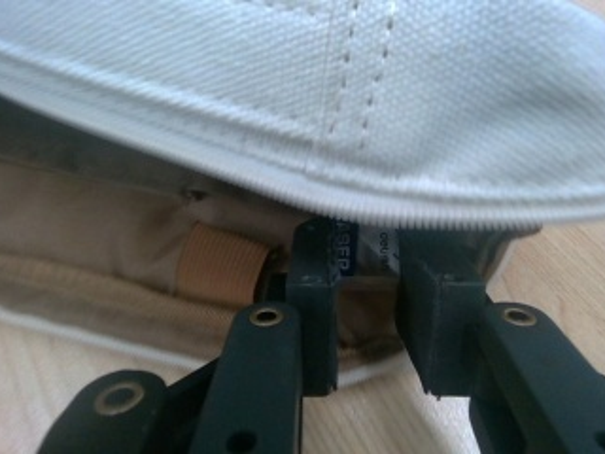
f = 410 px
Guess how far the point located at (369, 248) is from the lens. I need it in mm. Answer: I'd estimate 92 mm.
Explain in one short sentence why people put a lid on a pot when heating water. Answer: A lid keeps heat and steam in, so the water boils faster.
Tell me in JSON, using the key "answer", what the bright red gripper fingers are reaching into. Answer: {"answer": "The gripper fingers are dark, nearly black, not bright red, and they are reaching into an open pouch."}
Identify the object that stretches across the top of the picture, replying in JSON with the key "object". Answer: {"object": "zippered fabric pouch"}
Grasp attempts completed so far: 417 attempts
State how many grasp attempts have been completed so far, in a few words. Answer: 417 attempts
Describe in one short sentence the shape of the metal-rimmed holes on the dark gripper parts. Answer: The metal-rimmed holes are round.
